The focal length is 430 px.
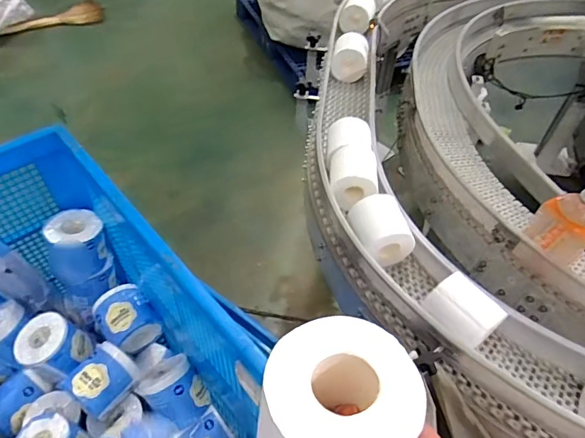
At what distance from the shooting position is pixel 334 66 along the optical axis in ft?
4.37

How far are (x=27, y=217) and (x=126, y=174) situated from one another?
4.807 feet

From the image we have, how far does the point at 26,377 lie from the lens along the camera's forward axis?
2.878 feet

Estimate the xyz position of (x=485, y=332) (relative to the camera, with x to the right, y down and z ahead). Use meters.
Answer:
(0.317, 0.186, 0.705)

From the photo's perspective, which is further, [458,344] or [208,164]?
[208,164]

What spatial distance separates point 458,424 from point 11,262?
0.88m

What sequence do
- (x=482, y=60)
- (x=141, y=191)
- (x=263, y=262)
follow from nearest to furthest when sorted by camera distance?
(x=482, y=60) → (x=263, y=262) → (x=141, y=191)

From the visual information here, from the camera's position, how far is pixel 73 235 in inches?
33.71

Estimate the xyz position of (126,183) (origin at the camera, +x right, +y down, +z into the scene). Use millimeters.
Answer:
(-842, -180, 2217)

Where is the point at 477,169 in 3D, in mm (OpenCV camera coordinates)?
(473, -124, 1114)

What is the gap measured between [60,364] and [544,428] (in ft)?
2.85

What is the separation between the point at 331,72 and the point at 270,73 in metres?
1.39

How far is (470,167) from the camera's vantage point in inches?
43.82

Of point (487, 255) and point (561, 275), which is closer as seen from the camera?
point (561, 275)

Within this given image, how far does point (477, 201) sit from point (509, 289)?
0.681 ft

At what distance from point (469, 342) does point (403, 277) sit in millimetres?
203

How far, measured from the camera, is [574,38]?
5.698 feet

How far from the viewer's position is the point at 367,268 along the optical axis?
2.810 ft

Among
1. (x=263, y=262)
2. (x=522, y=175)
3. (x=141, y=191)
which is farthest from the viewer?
(x=141, y=191)

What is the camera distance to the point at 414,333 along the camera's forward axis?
0.79m

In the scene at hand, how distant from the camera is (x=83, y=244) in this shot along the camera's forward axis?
2.801 ft

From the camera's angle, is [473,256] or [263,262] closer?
[473,256]

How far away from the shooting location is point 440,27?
1.53m
